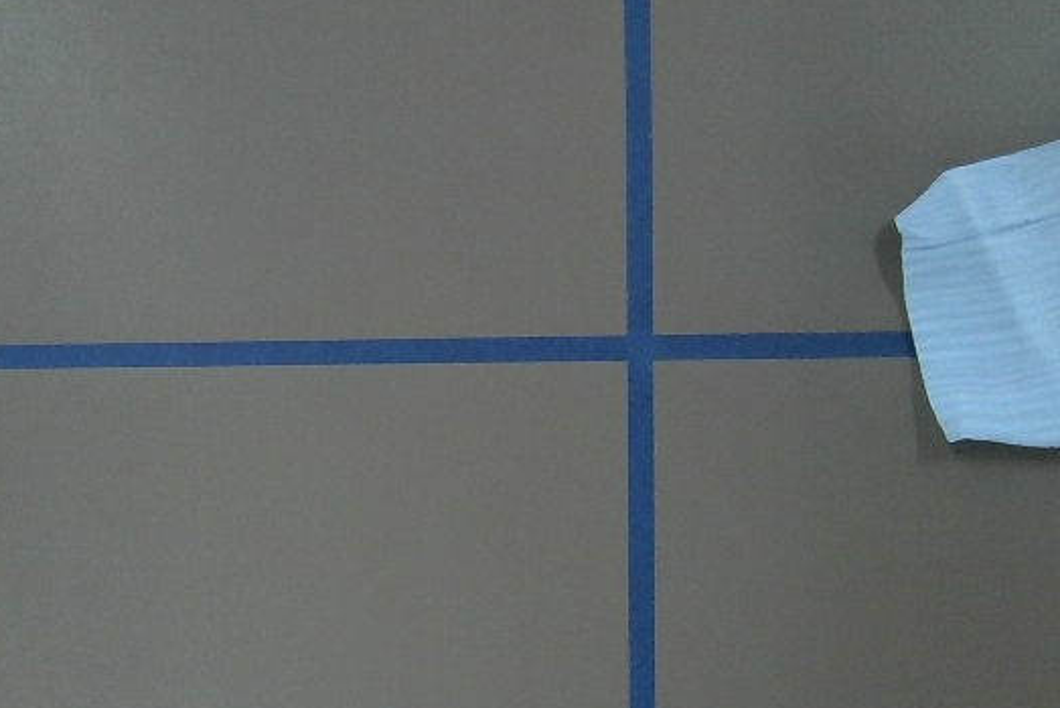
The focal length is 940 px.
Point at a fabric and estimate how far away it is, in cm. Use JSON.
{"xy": [981, 234], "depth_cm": 35.2}
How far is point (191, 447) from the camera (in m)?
0.384
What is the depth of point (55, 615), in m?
0.390
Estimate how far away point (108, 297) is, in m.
0.387
